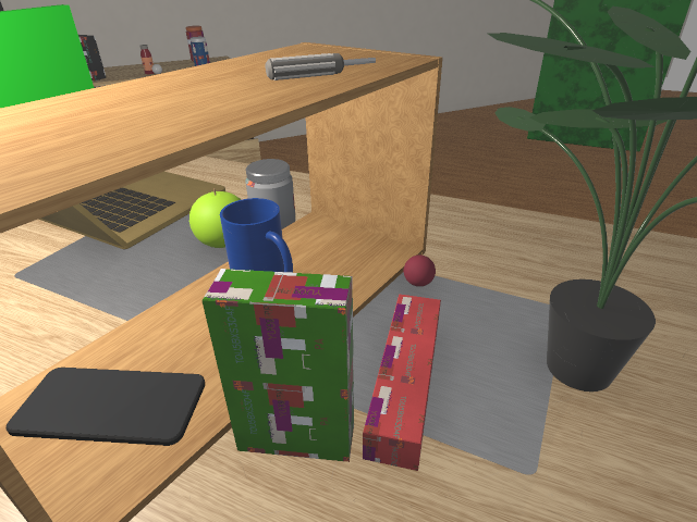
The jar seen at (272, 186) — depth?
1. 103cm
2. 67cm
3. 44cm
2
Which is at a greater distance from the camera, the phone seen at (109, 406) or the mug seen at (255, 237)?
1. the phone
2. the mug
2
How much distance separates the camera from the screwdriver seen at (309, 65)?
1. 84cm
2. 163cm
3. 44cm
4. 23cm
3
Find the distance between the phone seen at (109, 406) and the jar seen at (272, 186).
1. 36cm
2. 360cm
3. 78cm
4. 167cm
1
